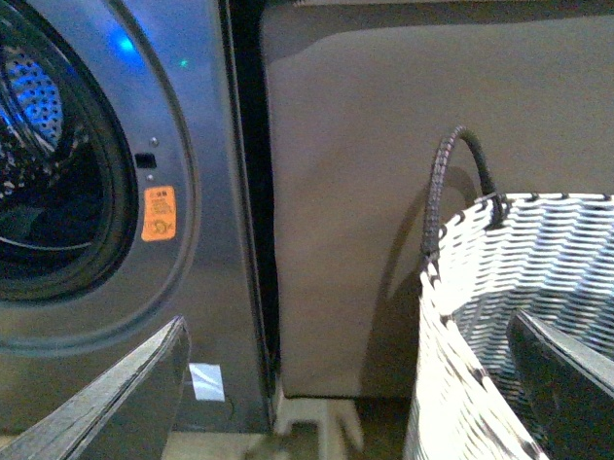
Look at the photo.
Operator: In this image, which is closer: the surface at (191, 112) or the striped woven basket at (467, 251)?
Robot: surface at (191, 112)
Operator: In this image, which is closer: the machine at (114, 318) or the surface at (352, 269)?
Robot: surface at (352, 269)
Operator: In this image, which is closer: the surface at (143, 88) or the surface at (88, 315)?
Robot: surface at (143, 88)
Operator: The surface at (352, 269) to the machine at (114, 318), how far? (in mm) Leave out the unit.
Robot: 268
